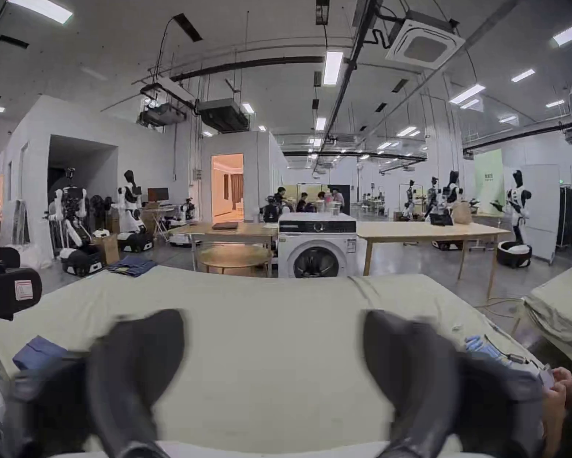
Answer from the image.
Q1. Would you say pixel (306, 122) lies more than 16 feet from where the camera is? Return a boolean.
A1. true

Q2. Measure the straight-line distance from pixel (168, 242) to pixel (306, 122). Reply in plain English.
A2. They're about 25.0 feet apart.

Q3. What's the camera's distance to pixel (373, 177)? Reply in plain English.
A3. It's about 25.1 feet away.

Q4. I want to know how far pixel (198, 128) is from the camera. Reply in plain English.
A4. Approximately 19.1 feet.

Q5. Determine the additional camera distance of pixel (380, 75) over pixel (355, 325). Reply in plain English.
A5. It's 15.3 feet farther away.

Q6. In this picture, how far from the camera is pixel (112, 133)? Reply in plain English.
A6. Close to 11.1 feet.

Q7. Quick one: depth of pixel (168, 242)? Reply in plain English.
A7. I'd say 13.5 feet.

